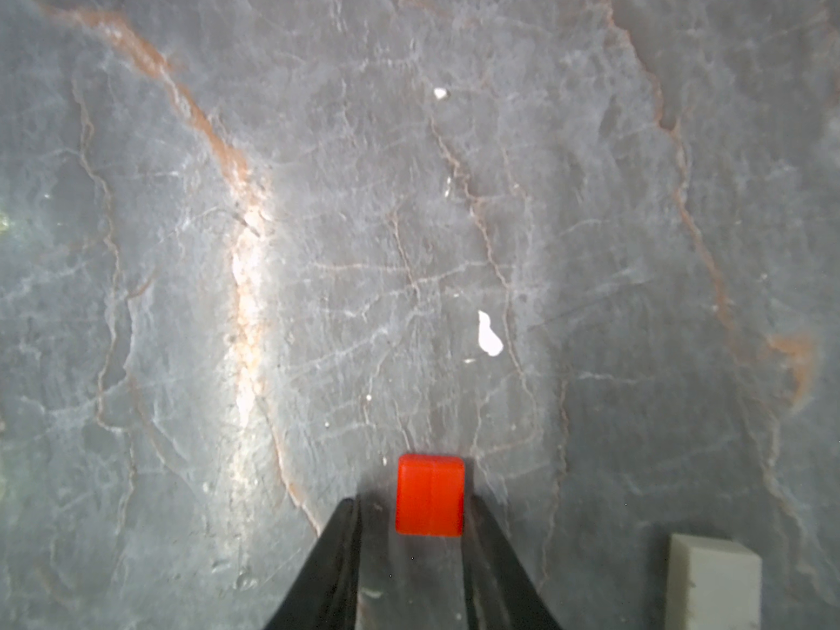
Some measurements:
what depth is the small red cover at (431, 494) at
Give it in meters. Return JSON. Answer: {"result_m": 0.092}
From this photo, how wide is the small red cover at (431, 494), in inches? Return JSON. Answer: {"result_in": 0.7}
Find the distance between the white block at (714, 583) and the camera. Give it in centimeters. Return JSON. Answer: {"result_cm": 8.9}
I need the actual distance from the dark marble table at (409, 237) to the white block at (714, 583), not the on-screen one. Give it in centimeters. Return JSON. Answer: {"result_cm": 11.1}
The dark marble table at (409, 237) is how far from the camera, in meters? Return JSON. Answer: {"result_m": 0.101}
